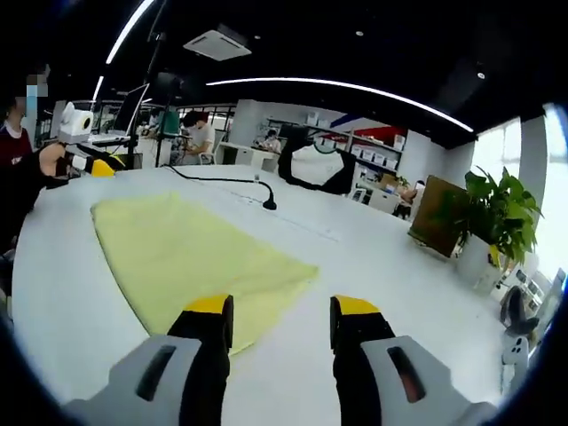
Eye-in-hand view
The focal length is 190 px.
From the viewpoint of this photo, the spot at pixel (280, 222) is 42.5 cm away.
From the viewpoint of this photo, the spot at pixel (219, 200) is 46.8 cm away.
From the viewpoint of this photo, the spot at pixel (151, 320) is 11.8 cm away.
